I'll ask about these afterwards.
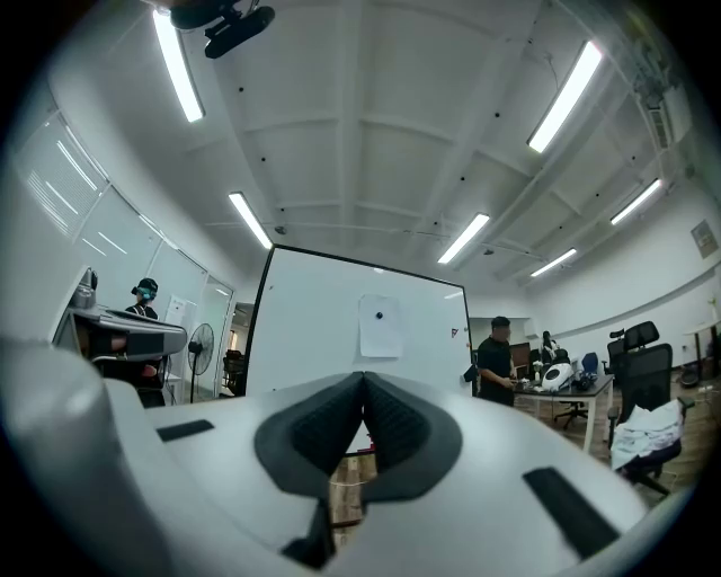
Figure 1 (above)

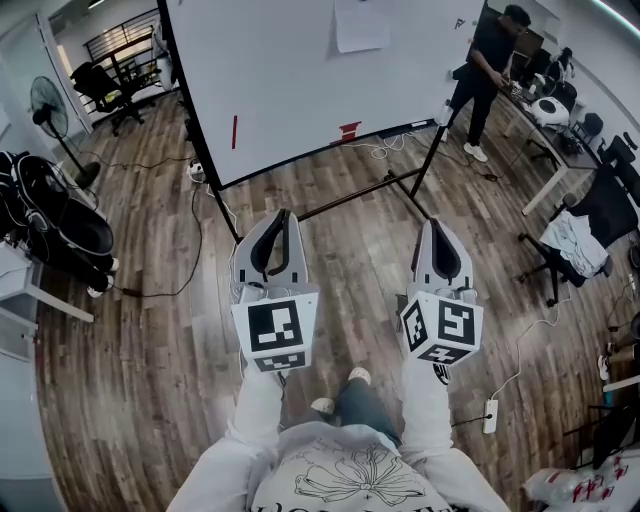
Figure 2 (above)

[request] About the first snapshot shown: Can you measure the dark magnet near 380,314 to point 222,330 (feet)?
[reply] I get 13.2 feet.
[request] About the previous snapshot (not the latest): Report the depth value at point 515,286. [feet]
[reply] That's 15.6 feet.
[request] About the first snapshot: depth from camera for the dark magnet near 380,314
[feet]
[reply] 2.8 feet or so.
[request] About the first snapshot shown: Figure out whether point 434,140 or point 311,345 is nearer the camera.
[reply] It looks like point 311,345 is nearer.
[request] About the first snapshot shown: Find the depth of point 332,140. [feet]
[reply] Roughly 6.6 feet from the viewpoint.
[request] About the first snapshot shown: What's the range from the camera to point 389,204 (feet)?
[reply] That's 10.4 feet.
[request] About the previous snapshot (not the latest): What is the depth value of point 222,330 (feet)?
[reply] Roughly 10.2 feet from the viewpoint.
